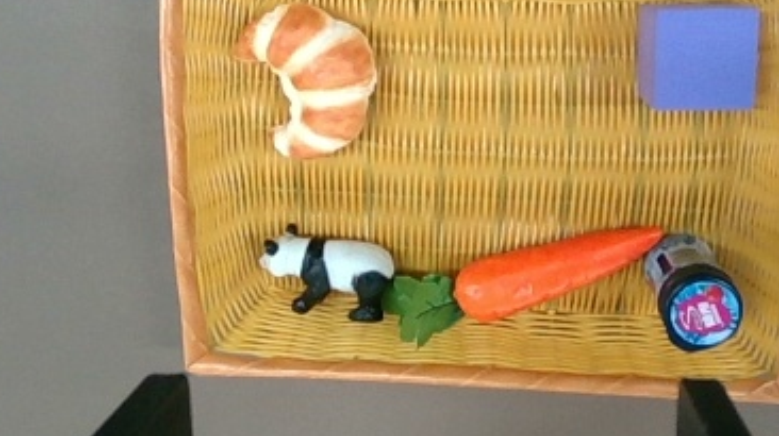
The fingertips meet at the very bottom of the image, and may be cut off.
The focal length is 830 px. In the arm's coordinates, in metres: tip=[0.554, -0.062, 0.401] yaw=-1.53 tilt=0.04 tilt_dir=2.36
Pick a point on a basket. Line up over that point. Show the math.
Basket: pixel (509, 137)
Going straight down, the gripper lands at: (488, 138)
Gap right in the image ~ 0.014 m
Gap up in the image ~ 0.000 m
Image right, in the arm's axes = (cos(yaw), sin(yaw)) = (cos(-1.53), sin(-1.53)) = (0.041, -0.999)
Image up, in the arm's axes = (-sin(yaw), cos(yaw)) = (0.999, 0.041)
Move = gap right * image right + gap up * image up = 0.014 * (0.041, -0.999) + 0.000 * (0.999, 0.041) = (0.001, -0.014) m
Target = tip + move = (0.554, -0.062) + (0.001, -0.014) = (0.555, -0.076) m
Length of the move = sqrt(0.001**2 + (-0.014)**2) = 0.014 m
Lined up to begin with (within 0.02 m)? 0.014 < 0.02, so yes
